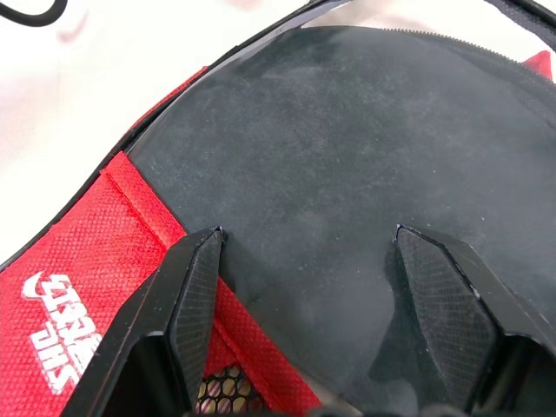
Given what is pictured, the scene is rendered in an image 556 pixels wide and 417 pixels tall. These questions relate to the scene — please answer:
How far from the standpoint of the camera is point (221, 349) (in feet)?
0.302

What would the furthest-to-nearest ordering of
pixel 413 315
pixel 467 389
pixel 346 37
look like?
pixel 346 37, pixel 413 315, pixel 467 389

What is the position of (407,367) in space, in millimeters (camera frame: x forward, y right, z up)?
(90, 35, -42)

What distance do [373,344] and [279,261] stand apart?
0.115ft

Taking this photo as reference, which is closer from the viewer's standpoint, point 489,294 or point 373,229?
point 489,294

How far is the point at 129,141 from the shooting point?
0.119 metres

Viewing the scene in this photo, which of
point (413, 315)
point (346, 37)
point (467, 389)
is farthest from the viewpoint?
point (346, 37)

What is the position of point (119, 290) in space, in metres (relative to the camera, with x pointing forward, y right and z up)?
(0.099, -0.045, -0.024)

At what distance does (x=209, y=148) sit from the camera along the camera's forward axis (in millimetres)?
118

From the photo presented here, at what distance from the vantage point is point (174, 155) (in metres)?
0.117

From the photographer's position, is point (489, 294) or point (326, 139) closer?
point (489, 294)

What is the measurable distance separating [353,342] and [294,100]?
84mm

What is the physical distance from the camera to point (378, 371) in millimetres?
92

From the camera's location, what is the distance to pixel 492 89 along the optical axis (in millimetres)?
118

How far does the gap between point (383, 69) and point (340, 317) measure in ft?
0.291

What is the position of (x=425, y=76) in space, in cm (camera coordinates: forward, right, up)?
(12.2, 5.4, 4.7)

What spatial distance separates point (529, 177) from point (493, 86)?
3.5 centimetres

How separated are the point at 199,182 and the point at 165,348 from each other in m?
0.063

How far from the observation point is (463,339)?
0.224 feet

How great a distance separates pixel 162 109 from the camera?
0.126 metres

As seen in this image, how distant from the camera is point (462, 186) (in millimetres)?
109

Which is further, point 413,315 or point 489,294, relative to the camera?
point 413,315

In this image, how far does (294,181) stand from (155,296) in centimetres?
6.2
